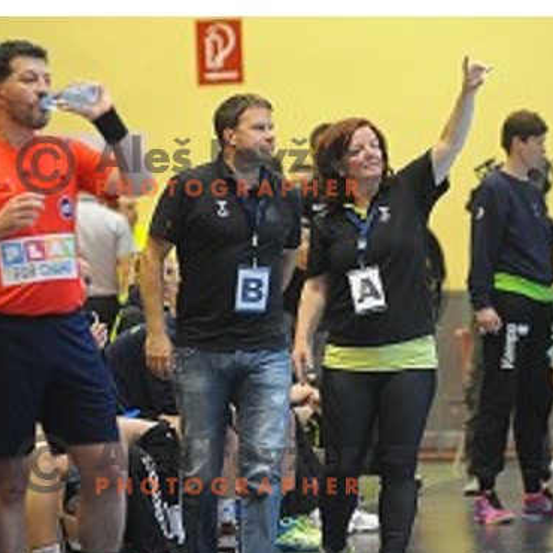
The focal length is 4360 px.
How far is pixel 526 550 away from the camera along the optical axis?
17.1 m

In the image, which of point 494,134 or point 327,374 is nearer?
point 327,374

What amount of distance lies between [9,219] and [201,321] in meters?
2.37

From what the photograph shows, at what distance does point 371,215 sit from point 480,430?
18.3 feet

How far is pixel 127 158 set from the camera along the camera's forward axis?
1243 cm

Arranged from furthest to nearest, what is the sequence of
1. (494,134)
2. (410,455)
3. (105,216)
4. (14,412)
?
1. (494,134)
2. (105,216)
3. (410,455)
4. (14,412)

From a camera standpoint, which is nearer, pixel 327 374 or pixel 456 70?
pixel 327 374

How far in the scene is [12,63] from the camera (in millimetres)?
12082

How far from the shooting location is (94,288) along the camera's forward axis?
20.7 m

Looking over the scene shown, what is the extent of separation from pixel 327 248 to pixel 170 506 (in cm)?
237

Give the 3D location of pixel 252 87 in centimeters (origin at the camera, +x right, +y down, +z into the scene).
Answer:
(-15, -123, 2826)

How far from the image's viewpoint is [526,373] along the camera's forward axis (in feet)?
64.9

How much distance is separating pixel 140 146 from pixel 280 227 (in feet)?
3.72

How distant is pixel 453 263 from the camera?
91.5 feet

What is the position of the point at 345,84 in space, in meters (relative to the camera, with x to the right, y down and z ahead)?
(0.44, -1.25, 28.24)

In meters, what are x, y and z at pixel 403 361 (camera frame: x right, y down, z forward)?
(0.41, 0.27, 14.07)

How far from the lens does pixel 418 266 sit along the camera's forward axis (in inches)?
558

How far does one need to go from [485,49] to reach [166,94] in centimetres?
211

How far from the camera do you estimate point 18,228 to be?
11482 millimetres

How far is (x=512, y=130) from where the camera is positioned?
19.5 metres

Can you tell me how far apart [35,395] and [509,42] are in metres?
16.2

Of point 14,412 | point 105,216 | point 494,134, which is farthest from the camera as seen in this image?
point 494,134

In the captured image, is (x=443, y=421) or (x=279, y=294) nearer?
(x=279, y=294)
